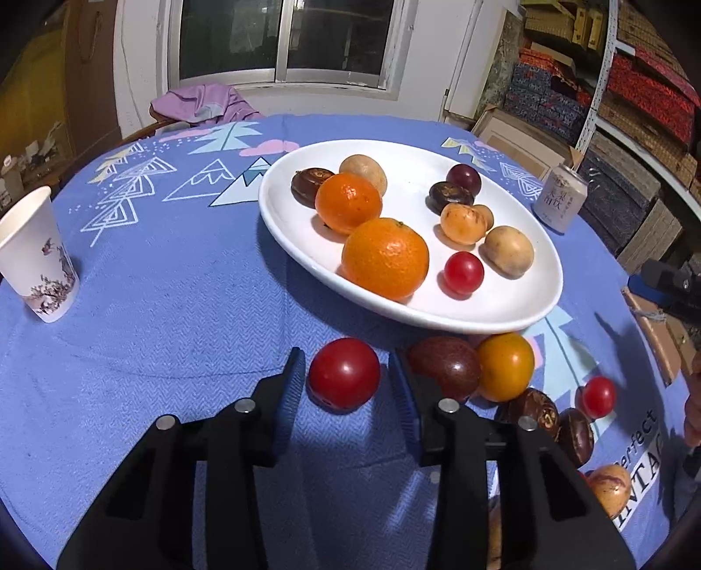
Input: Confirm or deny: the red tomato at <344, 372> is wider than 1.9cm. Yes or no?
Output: Yes.
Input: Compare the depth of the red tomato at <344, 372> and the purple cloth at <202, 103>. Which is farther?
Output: The purple cloth.
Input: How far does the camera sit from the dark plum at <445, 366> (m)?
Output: 0.103m.
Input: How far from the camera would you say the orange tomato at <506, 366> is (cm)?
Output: 10.9cm.
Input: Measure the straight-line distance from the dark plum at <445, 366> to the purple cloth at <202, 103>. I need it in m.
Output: 1.046m.
